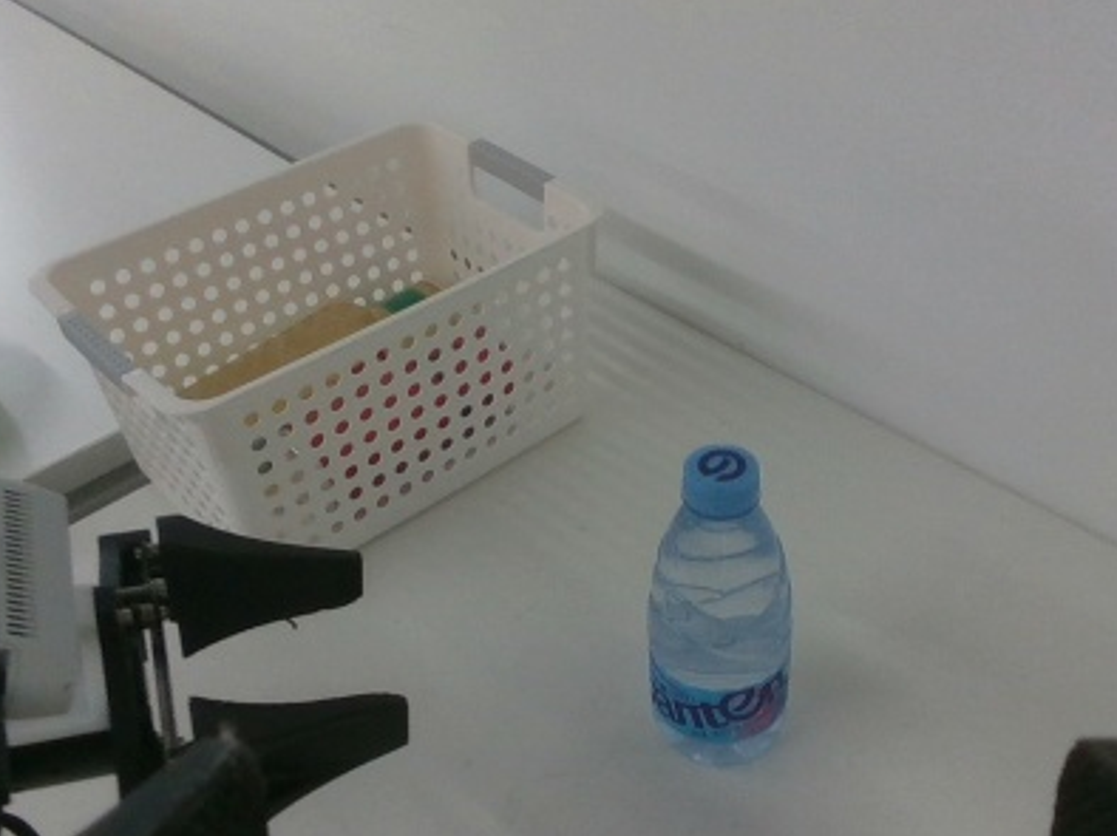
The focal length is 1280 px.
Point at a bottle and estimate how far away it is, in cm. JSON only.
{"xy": [718, 607], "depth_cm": 52.7}
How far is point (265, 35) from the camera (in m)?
1.10
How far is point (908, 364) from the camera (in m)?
0.76
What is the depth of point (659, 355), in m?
0.86
